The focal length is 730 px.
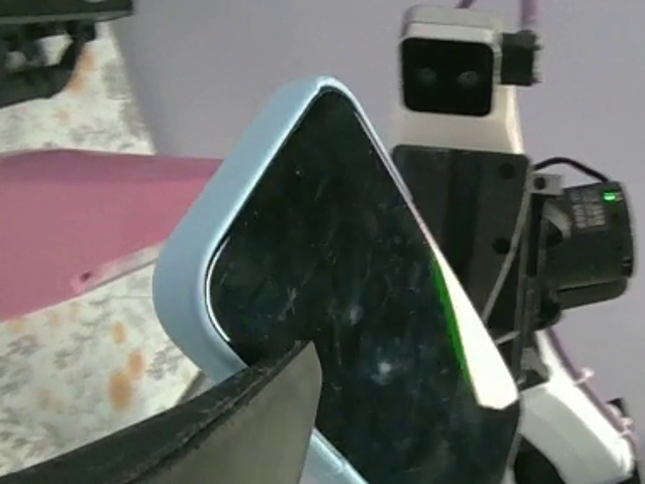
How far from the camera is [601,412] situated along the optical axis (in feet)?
1.743

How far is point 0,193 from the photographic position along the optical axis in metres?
0.554

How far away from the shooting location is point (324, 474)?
16.8 centimetres

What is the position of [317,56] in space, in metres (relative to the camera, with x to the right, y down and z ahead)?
(-0.001, -0.208, 0.847)

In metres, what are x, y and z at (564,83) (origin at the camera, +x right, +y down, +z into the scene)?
(0.274, -0.181, 0.795)

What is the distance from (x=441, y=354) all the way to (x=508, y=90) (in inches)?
6.27

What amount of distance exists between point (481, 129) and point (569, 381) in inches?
9.90

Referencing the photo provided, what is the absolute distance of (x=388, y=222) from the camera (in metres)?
0.189

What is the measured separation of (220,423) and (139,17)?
2.734 ft

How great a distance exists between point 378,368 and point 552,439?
1.261ft

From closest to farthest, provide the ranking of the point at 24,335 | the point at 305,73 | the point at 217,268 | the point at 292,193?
the point at 217,268 → the point at 292,193 → the point at 24,335 → the point at 305,73

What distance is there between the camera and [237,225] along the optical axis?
144 mm

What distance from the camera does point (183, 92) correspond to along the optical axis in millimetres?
891

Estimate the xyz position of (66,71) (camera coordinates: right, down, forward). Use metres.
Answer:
(-0.217, -0.149, 0.705)

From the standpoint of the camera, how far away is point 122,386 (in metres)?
0.728

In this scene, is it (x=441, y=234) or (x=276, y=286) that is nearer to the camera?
(x=276, y=286)

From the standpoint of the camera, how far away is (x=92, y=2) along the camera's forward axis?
70.0cm

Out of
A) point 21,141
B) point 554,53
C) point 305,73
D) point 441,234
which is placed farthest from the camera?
point 305,73

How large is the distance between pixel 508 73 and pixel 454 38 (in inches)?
1.15

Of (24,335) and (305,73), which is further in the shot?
(305,73)

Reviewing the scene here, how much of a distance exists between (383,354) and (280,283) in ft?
0.140

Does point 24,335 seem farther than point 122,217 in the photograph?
Yes

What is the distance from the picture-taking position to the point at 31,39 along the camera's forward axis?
0.655 meters
